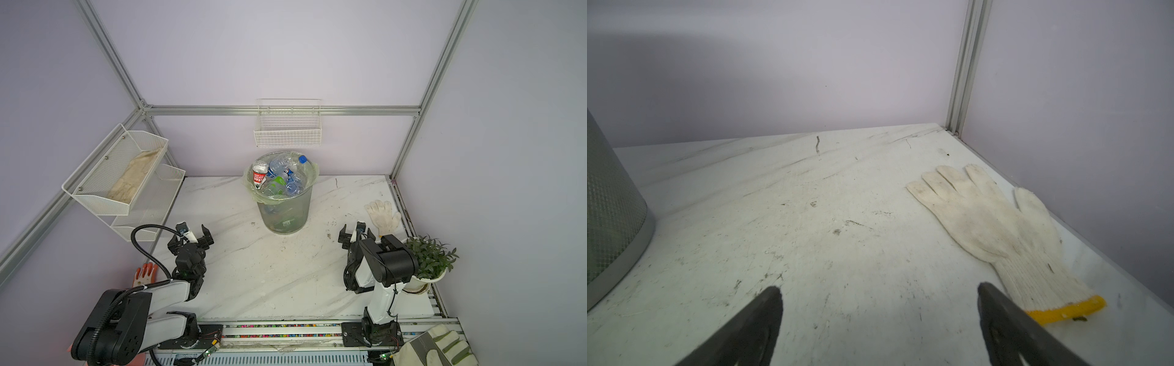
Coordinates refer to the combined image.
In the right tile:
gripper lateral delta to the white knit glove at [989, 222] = 13 centimetres right.
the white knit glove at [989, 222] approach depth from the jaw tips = 13 centimetres.
